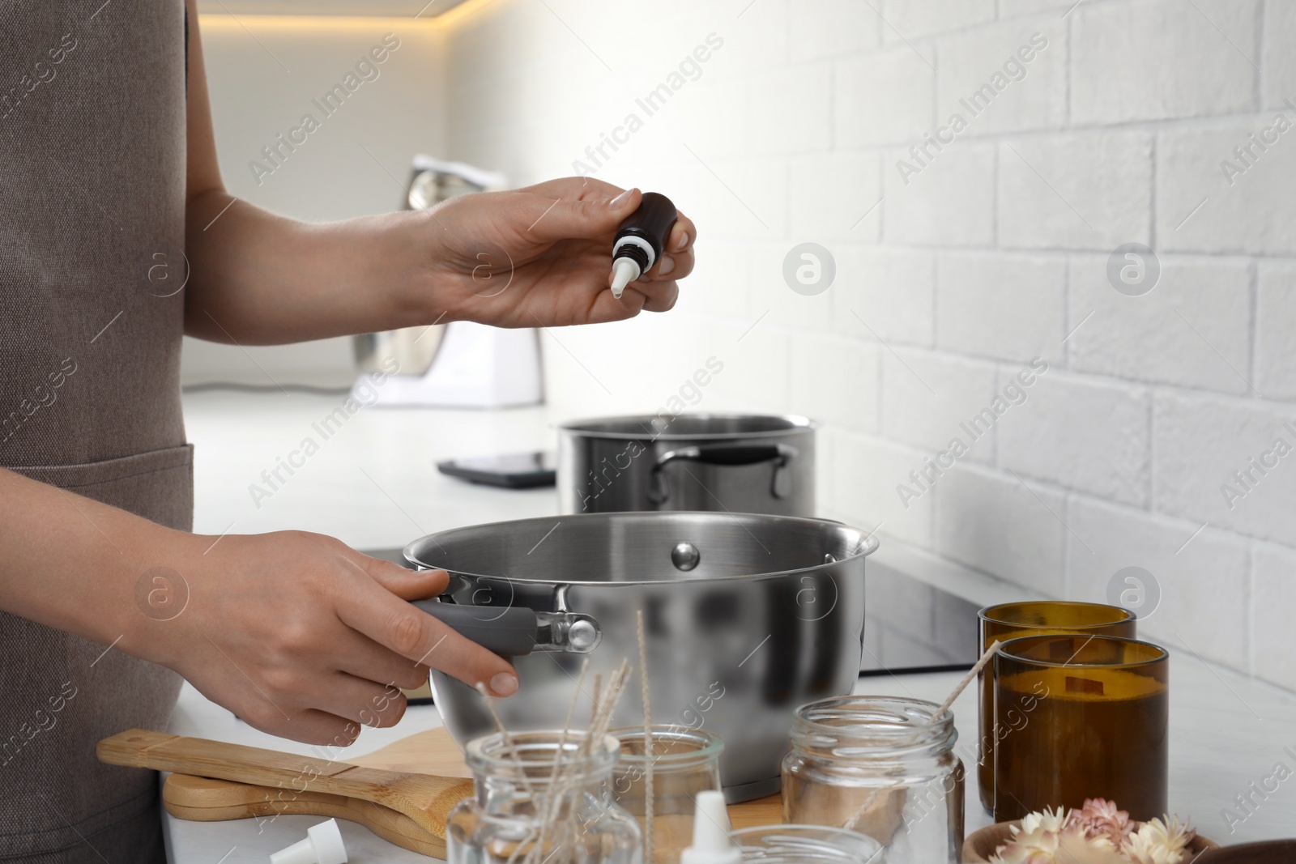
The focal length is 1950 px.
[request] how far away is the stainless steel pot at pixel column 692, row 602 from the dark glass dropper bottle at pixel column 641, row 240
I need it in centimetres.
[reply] 22.5 cm
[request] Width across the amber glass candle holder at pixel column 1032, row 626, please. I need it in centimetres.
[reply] 7.1 cm
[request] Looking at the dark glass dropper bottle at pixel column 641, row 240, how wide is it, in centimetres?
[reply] 2.4 cm
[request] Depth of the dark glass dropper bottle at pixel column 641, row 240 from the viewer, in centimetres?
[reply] 97.3 cm
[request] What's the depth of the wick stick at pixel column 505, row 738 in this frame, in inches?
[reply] 27.4 in
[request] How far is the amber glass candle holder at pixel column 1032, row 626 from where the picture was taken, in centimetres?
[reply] 86.5 cm
